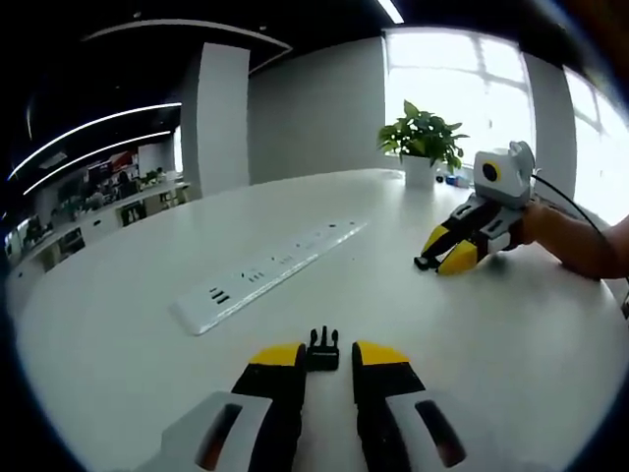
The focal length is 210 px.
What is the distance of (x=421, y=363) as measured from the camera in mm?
105

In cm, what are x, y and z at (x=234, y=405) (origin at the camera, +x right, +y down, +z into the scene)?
(-3.0, 5.3, 5.0)

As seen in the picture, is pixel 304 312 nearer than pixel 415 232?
Yes

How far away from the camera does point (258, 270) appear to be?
20.6 cm

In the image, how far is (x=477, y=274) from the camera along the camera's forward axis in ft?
0.62

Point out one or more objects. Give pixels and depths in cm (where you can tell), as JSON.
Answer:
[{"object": "white table", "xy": [118, 324]}, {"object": "power strip", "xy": [266, 270], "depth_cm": 20.6}]

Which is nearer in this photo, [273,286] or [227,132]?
[273,286]

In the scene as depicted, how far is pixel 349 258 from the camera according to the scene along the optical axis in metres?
0.23

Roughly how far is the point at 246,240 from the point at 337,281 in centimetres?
15.6

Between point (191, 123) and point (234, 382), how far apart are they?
2.64 metres

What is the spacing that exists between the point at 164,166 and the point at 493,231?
6422 millimetres

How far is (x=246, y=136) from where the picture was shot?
7.290 feet

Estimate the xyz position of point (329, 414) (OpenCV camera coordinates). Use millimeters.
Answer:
(3, 85, 80)

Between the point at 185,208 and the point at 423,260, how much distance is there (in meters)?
0.59

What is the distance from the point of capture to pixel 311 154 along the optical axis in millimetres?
2646

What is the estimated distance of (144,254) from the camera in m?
0.24

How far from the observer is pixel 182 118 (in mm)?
1791

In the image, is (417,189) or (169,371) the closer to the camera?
(169,371)
